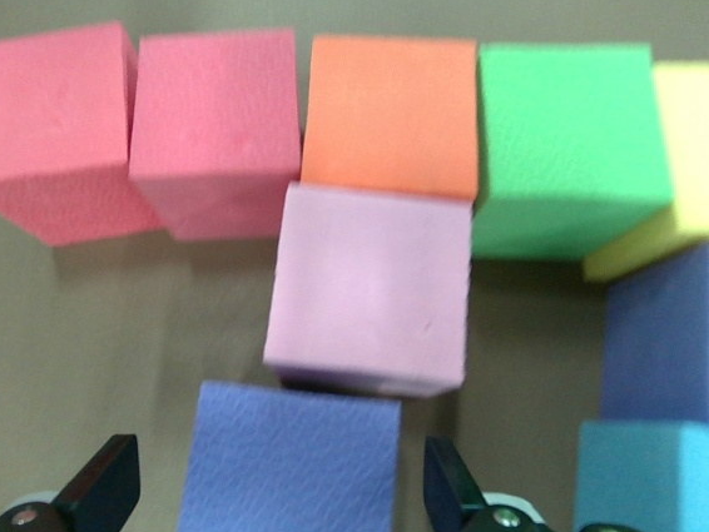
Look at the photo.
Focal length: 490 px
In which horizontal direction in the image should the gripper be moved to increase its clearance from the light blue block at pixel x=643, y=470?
left
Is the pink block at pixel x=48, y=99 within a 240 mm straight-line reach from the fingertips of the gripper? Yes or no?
yes
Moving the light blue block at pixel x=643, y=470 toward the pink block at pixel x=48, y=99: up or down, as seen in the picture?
up
